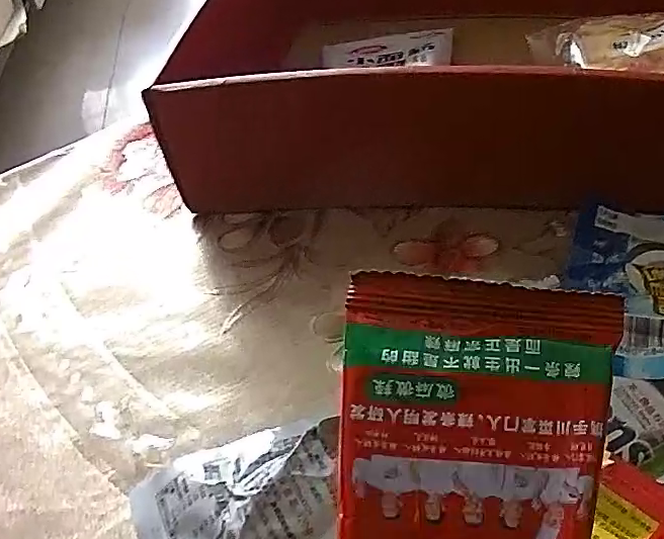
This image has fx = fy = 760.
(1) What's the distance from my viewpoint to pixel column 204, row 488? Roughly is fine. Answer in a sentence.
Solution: From where the picture was taken, pixel column 204, row 488 is about 0.23 metres away.
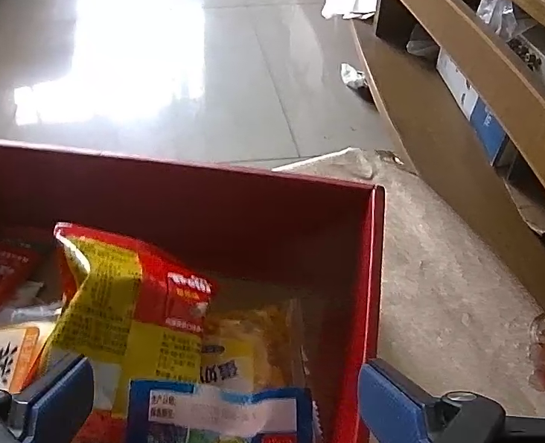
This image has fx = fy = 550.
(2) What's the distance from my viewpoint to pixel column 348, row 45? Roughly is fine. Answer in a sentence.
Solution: From where the picture was taken, pixel column 348, row 45 is about 1.10 metres away.
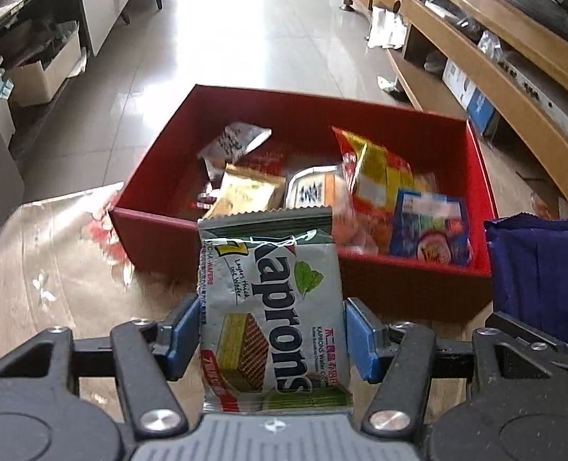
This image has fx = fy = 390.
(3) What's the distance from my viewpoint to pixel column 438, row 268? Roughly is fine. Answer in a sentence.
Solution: From where the picture was taken, pixel column 438, row 268 is about 0.24 metres away.
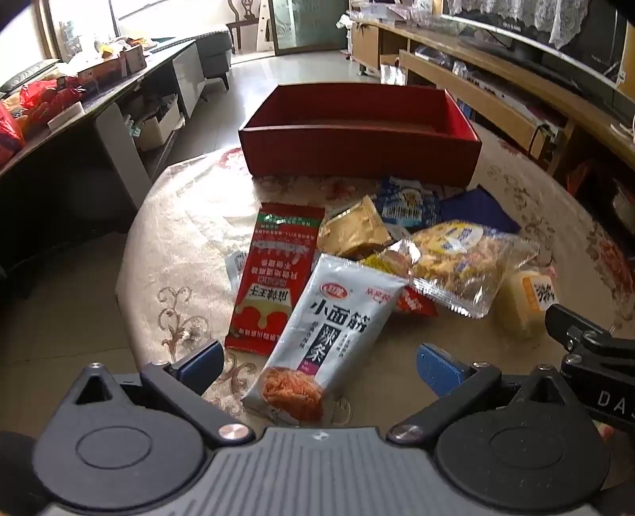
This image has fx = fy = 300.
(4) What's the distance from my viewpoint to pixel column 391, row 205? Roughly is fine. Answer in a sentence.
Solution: From where the picture was taken, pixel column 391, row 205 is about 0.29 metres away.
